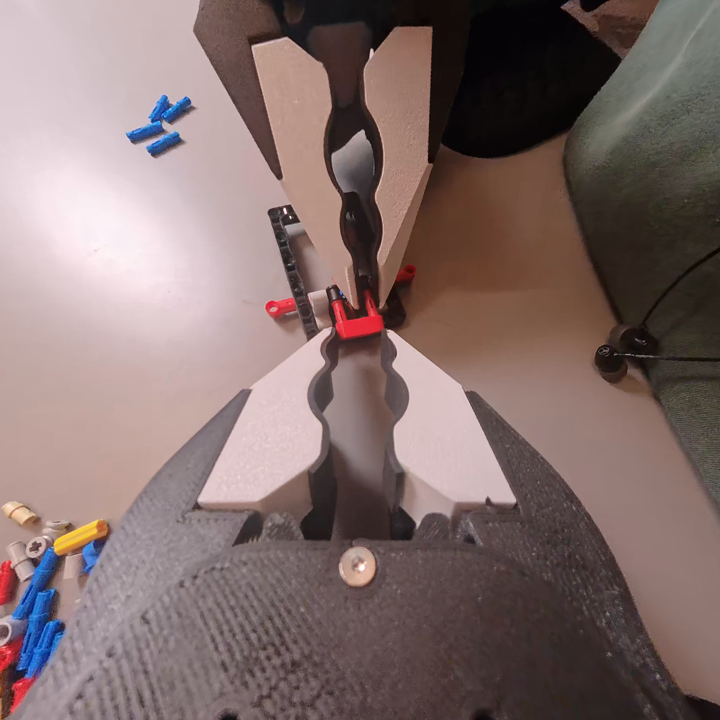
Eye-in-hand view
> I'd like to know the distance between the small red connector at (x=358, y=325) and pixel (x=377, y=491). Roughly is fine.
8 cm
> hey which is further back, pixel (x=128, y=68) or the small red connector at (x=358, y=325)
pixel (x=128, y=68)
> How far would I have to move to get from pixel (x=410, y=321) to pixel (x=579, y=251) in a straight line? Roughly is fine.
13 cm
